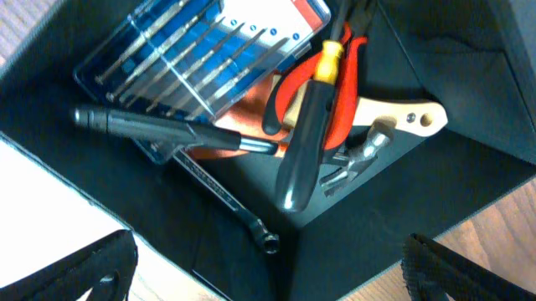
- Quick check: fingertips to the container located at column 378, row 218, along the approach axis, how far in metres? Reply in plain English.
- Something like 0.075 m.
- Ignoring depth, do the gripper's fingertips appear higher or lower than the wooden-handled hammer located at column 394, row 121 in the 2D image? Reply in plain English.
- In the 2D image, the gripper's fingertips appear lower than the wooden-handled hammer located at column 394, row 121.
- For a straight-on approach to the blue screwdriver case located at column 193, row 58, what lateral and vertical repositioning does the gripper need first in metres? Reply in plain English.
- Correction is 0.042 m left and 0.053 m up.
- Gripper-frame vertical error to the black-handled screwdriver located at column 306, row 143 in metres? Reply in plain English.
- Jog 0.011 m up.
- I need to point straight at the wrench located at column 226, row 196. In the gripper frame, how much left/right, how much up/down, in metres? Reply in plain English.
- You'd move 0.031 m left and 0.044 m down.
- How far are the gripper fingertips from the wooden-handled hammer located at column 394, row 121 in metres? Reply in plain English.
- It's 0.130 m.
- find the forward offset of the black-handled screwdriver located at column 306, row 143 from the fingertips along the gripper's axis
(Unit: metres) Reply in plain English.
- 0.063 m forward.
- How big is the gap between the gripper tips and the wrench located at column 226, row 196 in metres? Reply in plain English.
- It measures 0.106 m.
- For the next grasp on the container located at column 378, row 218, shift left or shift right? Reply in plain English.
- Right, as far as I can tell.
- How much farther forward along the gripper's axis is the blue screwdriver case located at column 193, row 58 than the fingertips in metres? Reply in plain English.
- It's 0.086 m.
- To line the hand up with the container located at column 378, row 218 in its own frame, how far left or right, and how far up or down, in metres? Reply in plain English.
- Go 0.074 m right and 0.050 m down.
